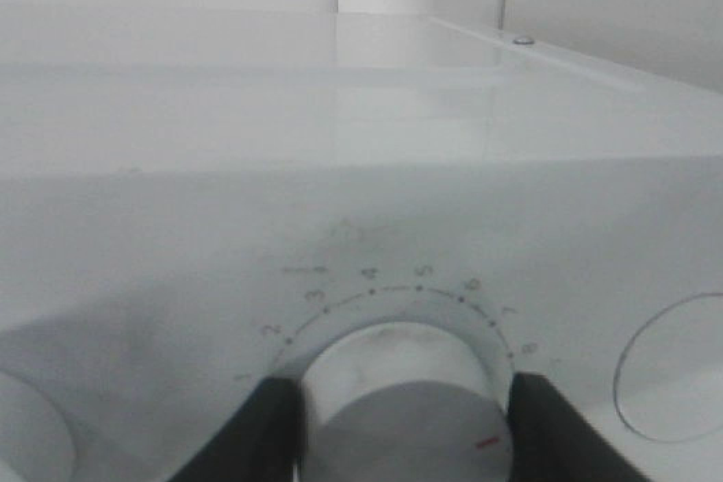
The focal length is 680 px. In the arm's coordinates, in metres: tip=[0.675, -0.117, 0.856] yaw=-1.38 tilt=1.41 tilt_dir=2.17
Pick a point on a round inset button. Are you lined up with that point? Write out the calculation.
Round inset button: pixel (696, 370)
Where the gripper would land if lowered straight down: (395, 431)
Offset right in the image ≈ -0.010 m (as if seen from straight overhead; perspective puts the point's pixel right of the landing spot)
Offset up in the image ≈ -0.009 m (as if seen from straight overhead; perspective puts the point's pixel above the landing spot)
Image right, in the arm's axes = (cos(yaw), sin(yaw)) = (cos(-1.38), sin(-1.38)) = (0.190, -0.982)
Image up, in the arm's axes = (-sin(yaw), cos(yaw)) = (0.982, 0.190)
Move = offset right × image right + offset up × image up = -0.010 × (0.190, -0.982) + (-0.009) × (0.982, 0.190) = (-0.011, 0.008) m
Target = tip + move = (0.675, -0.117) + (-0.011, 0.008) = (0.664, -0.109) m
Distance to move = √((-0.011)² + 0.008²) = 0.014 m
Lined up (within 0.02 m)? 0.014 < 0.02, so yes
